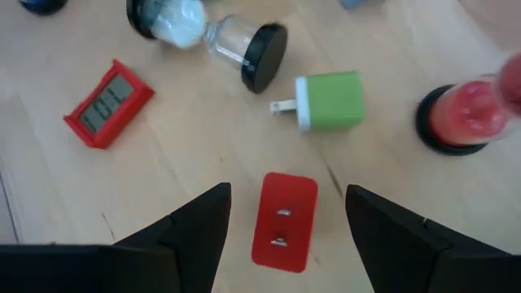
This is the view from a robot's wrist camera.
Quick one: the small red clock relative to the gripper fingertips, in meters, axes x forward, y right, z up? (0.089, -0.134, 0.041)
